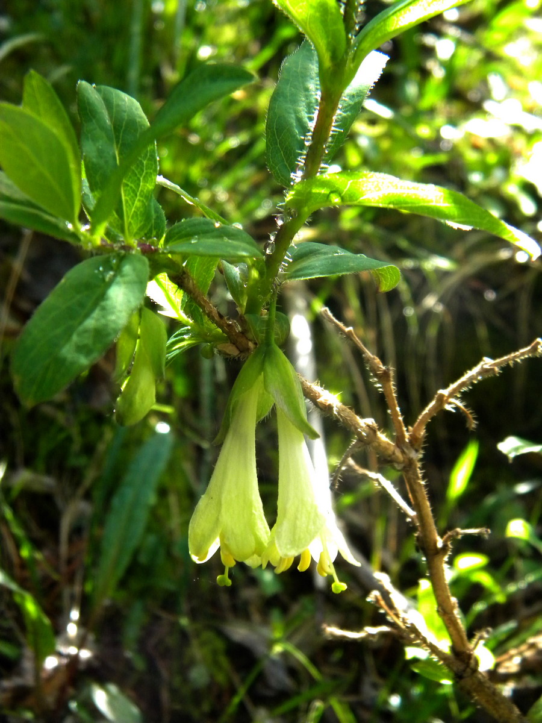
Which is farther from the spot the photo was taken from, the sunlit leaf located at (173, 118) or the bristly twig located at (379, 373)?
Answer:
I think the bristly twig.
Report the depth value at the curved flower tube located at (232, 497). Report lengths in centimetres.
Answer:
Approximately 12.9cm.
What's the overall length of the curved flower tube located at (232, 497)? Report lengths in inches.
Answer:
Roughly 1.1in.
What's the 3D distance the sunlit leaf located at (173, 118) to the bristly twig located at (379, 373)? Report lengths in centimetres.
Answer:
Roughly 5.2cm.
